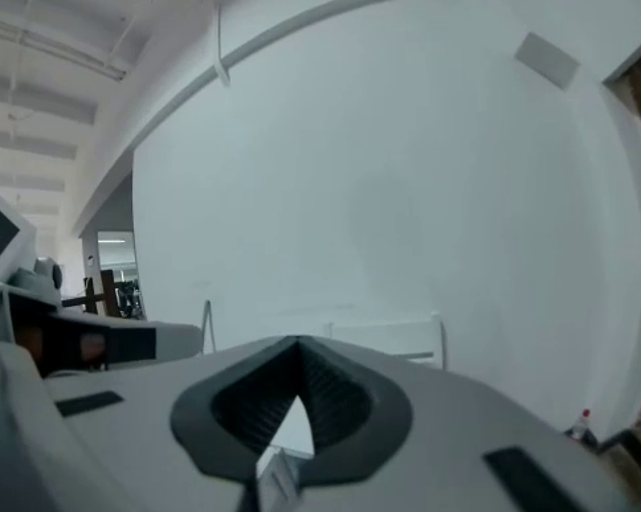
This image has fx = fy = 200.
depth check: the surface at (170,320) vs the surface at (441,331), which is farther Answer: The surface at (170,320).
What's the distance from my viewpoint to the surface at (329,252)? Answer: Roughly 643 millimetres.
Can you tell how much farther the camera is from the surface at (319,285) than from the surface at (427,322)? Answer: Roughly 127 millimetres.
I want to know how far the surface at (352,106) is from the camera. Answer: Roughly 557 millimetres.
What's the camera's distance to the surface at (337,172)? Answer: Roughly 605 millimetres.
